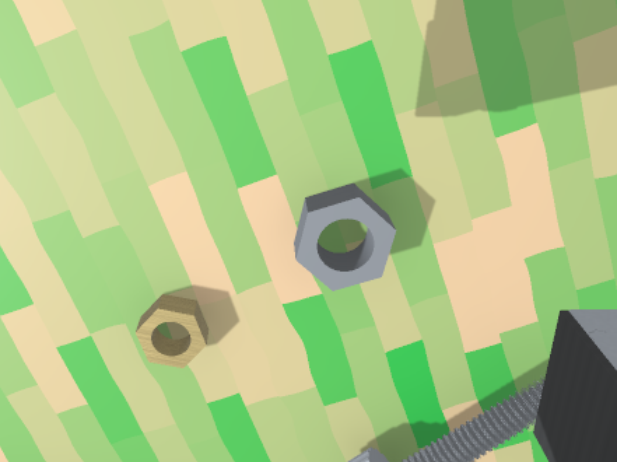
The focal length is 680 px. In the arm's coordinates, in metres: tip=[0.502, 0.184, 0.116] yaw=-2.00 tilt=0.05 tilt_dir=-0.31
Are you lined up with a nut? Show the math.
Nut: at (351, 261)
Where the gripper would land: (261, 186)
Gap right in the picture ~ 0.027 m
Gap up in the picture ~ -0.021 m
Picture right, in the arm's axes = (cos(yaw), sin(yaw)) = (cos(-2.00), sin(-2.00)) = (-0.416, -0.909)
Picture up, in the arm's axes = (-sin(yaw), cos(yaw)) = (0.909, -0.416)
Move = gap right * picture right + gap up * picture up = 0.027 * (-0.416, -0.909) + (-0.021) * (0.909, -0.416) = (-0.030, -0.016) m
Goal = tip + move = (0.502, 0.184) + (-0.030, -0.016) = (0.472, 0.168) m
Length of the move = sqrt((-0.030)**2 + (-0.016)**2) = 0.034 m
Lined up (within 0.02 m)? 0.034 >= 0.02, so no
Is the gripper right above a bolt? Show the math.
Bolt: at (438, 459)
Where the gripper would land: (261, 186)
Gap right in the picture ~ 0.057 m
Gap up in the picture ~ -0.085 m
Picture right, in the arm's axes = (cos(yaw), sin(yaw)) = (cos(-2.00), sin(-2.00)) = (-0.416, -0.909)
Picture up, in the arm's axes = (-sin(yaw), cos(yaw)) = (0.909, -0.416)
Move = gap right * picture right + gap up * picture up = 0.057 * (-0.416, -0.909) + (-0.085) * (0.909, -0.416) = (-0.101, -0.016) m
Goal = tip + move = (0.502, 0.184) + (-0.101, -0.016) = (0.401, 0.168) m
Length of the move = sqrt((-0.101)**2 + (-0.016)**2) = 0.102 m
Lined up (within 0.02 m)? 0.102 >= 0.02, so no
